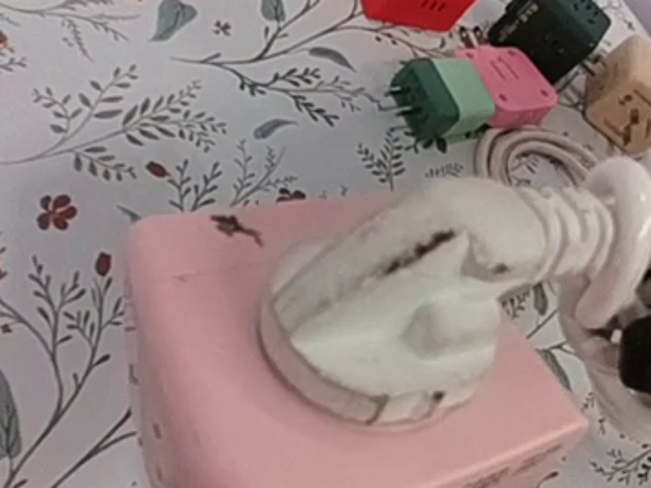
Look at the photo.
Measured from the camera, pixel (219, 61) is 30 cm away.
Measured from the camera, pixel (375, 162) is 31 cm away.
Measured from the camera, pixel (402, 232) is 7 cm away.
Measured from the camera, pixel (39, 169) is 24 cm away.
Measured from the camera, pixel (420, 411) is 8 cm away.
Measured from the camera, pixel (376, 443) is 8 cm away.
